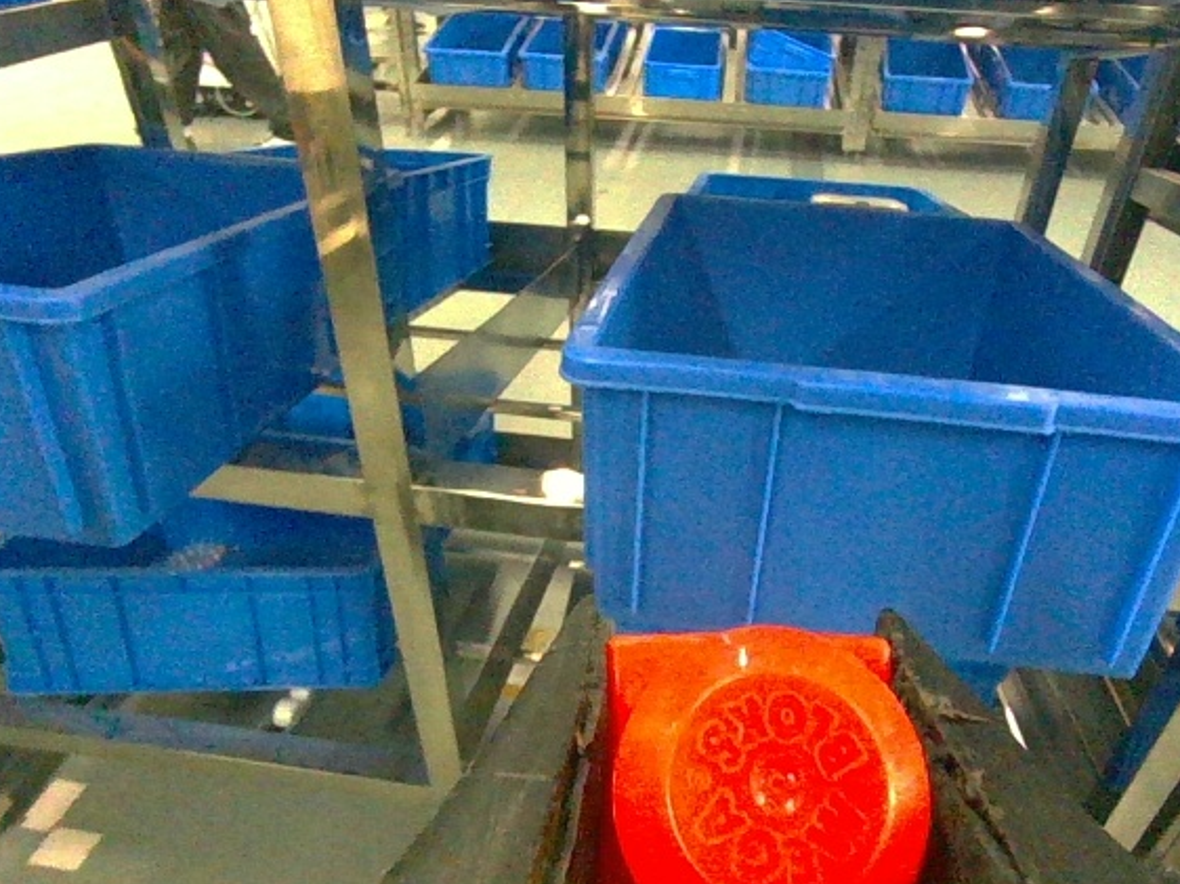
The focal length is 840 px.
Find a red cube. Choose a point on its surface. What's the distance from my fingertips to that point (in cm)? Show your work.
Where the fingertips would meet: at (735, 630), depth ≈ 10.1 cm
Red cube: at (761, 771), depth ≈ 7.3 cm
Forward = object depth − fingertip depth = 7.3 − 10.1 = -2.8 cm
Right of the fingertips ≈ 0.0 cm
Down from the fingertips ≈ 0.6 cm
Straight-line distance = √(forward² + right² + down²) = √((-2.8)² + 0.0² + 0.6²) = 2.9 cm
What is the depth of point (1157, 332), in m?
0.514
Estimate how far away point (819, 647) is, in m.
0.080
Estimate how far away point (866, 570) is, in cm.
46.7
